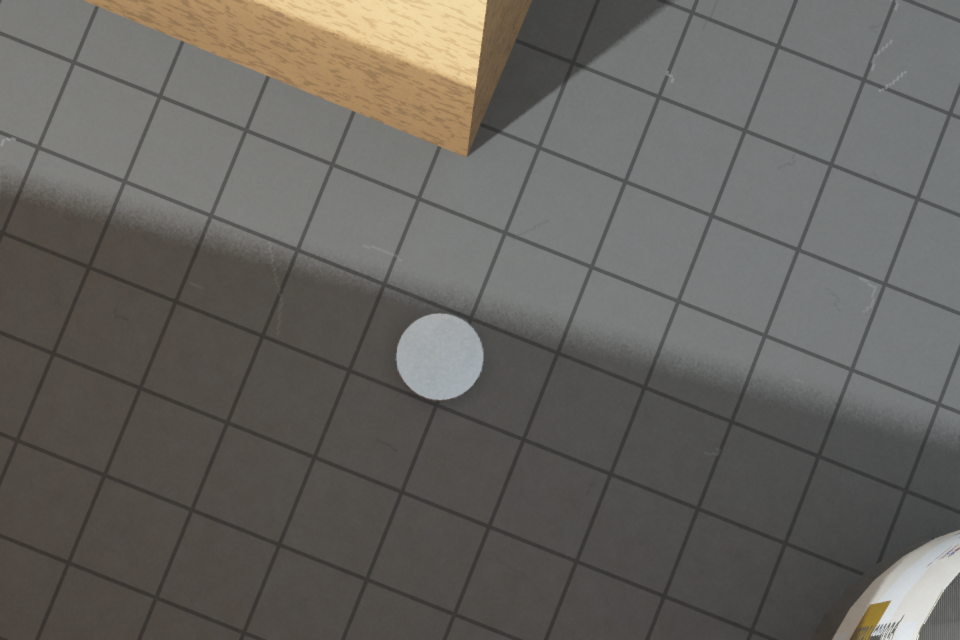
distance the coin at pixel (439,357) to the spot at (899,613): 15 cm
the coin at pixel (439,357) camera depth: 71 cm
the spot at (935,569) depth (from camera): 59 cm
